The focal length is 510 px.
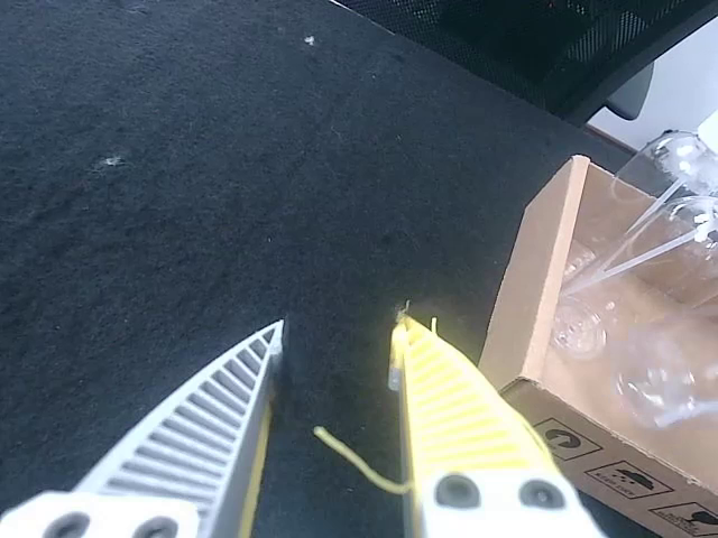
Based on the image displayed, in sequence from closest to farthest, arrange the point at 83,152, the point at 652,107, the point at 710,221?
the point at 710,221
the point at 83,152
the point at 652,107

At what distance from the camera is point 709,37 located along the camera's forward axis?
1.176 meters

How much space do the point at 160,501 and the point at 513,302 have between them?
0.656ft

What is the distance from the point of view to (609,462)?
0.194 m

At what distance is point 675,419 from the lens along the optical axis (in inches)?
10.35

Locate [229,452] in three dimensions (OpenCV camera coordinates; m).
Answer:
(-0.021, 0.033, 0.089)

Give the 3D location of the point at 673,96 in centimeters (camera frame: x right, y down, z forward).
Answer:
(82.6, -42.0, 129.0)

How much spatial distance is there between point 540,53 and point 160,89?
18.62 inches

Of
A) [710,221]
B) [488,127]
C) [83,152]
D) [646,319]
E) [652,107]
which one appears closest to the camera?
[710,221]

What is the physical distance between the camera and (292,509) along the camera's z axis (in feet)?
0.606

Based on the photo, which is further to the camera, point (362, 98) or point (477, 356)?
point (362, 98)

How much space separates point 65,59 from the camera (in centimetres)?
27.5

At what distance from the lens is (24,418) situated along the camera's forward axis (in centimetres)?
17.5

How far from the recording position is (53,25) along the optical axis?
28.7cm

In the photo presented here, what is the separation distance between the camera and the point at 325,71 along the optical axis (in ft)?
1.112

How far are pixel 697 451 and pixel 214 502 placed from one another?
27.1 centimetres

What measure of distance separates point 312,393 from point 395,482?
0.047 metres

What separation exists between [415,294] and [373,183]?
0.244 ft

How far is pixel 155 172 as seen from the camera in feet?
0.823

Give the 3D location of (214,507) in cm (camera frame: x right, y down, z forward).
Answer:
(-2.0, 3.7, 7.8)

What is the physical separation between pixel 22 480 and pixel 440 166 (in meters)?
0.261

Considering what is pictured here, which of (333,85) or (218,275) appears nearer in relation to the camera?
(218,275)

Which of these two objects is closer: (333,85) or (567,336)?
(567,336)
